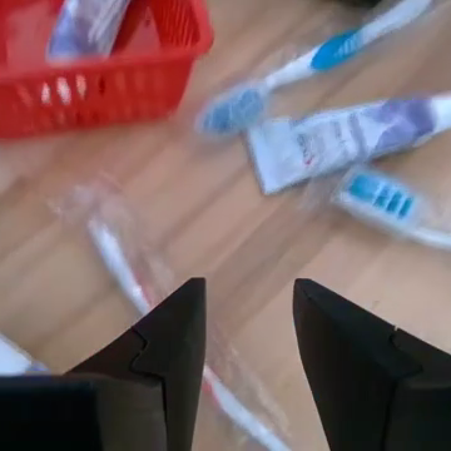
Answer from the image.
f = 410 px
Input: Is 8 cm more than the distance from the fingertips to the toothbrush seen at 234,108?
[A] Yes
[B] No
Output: [B]
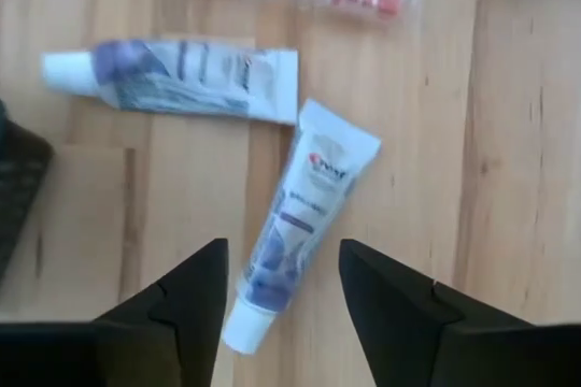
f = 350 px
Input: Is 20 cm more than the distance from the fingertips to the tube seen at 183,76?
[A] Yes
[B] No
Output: [A]
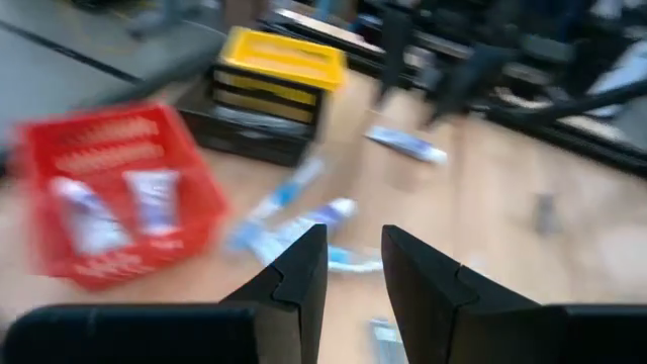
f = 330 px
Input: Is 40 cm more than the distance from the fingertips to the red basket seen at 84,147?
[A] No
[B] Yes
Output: [B]
